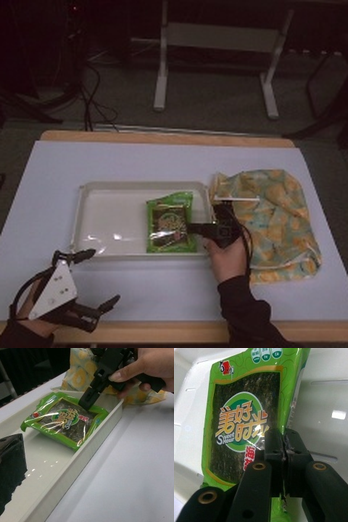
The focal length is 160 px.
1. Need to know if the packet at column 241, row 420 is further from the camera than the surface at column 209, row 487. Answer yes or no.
yes
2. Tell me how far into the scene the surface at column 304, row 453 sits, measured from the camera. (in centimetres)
7.6
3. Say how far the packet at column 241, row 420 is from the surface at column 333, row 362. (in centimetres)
9.7
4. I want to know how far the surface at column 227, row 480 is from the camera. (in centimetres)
12.8
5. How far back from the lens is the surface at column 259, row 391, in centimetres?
11.5
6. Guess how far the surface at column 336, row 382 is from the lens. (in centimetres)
13.2
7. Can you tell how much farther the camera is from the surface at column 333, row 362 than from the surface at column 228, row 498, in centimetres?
7.9
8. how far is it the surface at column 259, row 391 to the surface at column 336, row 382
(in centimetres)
6.9
